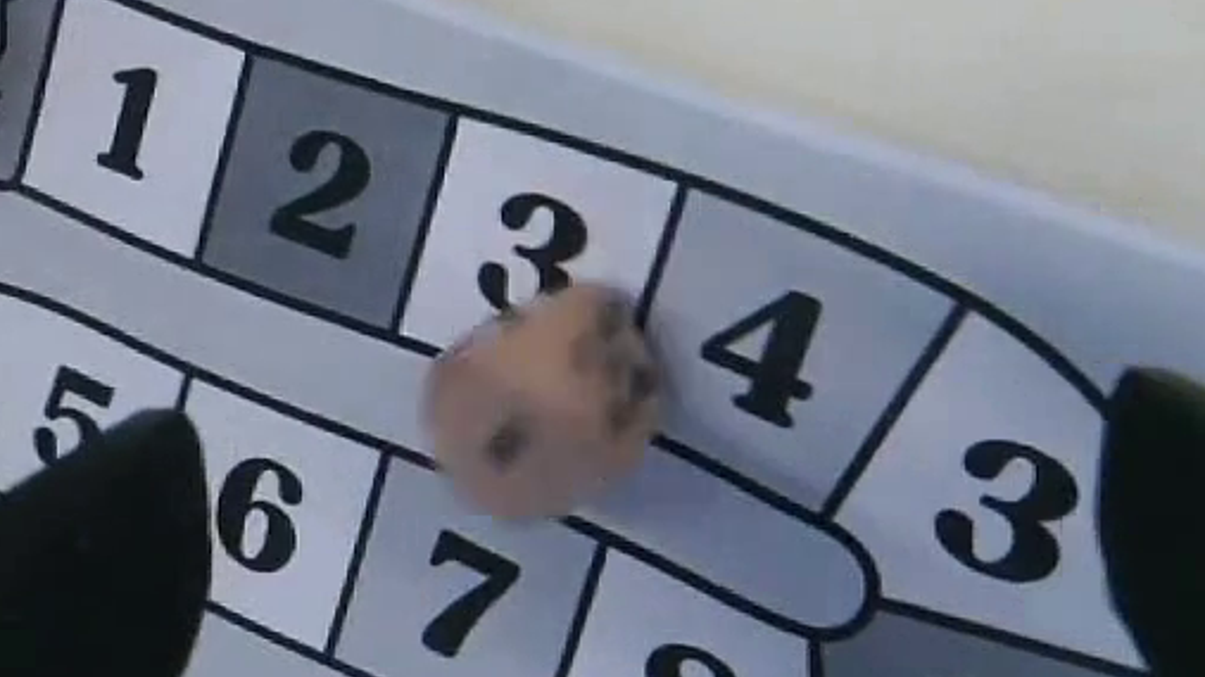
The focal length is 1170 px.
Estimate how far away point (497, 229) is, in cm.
21.4
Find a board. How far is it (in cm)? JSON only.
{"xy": [222, 176], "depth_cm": 23.3}
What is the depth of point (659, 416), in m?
0.204
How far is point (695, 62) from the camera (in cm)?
20.0
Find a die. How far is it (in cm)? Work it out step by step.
Position in the image: (545, 397)
Opposite edges: (433, 457), (655, 359)
Apparent size = sqrt((655 - 433)^2 + (457 - 359)^2) = 243 px
Actual size: about 4.1 cm
Distance = focal length * actual size / apparent size = 1170 * 4.1 / 243 = 19.7 cm
